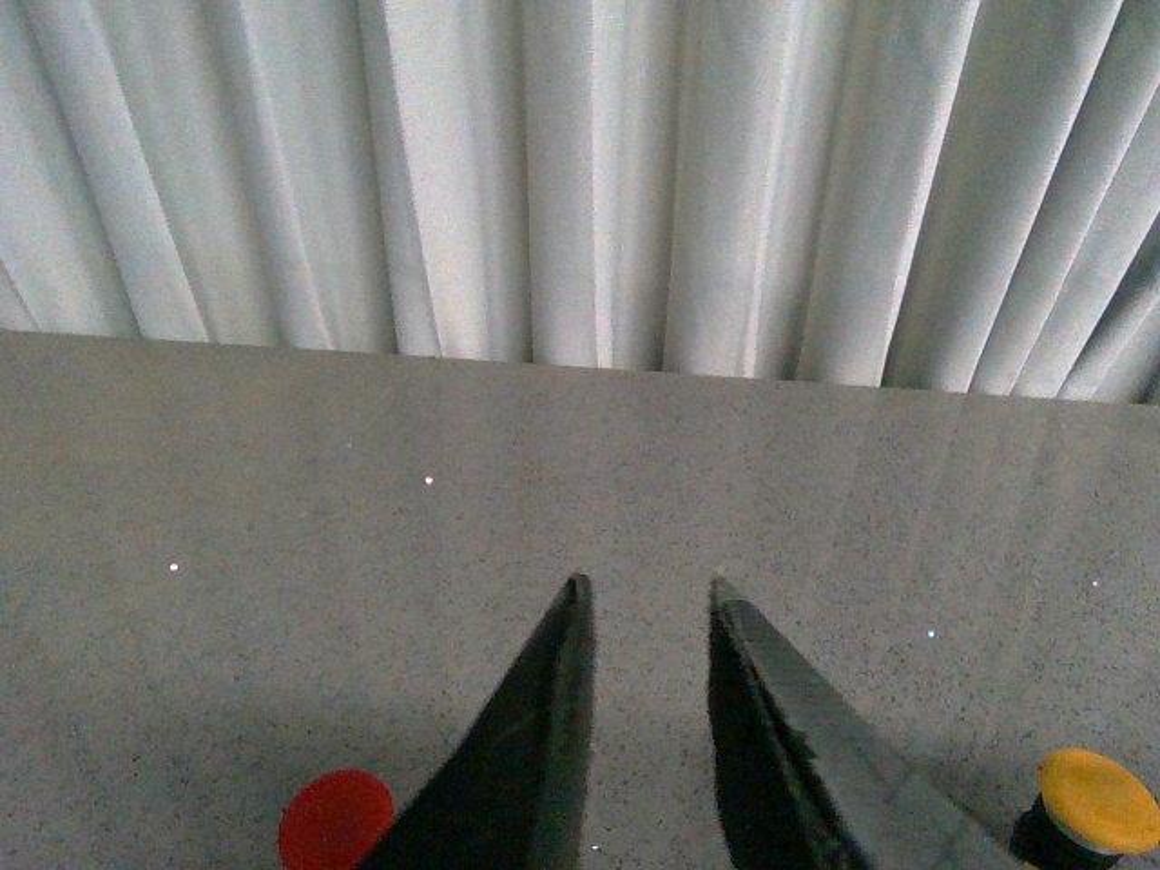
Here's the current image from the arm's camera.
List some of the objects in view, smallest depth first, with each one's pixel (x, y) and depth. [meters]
red round lid: [338, 818], 0.242 m
yellow lid jar: [1088, 812], 0.249 m
white curtain: [943, 194], 0.597 m

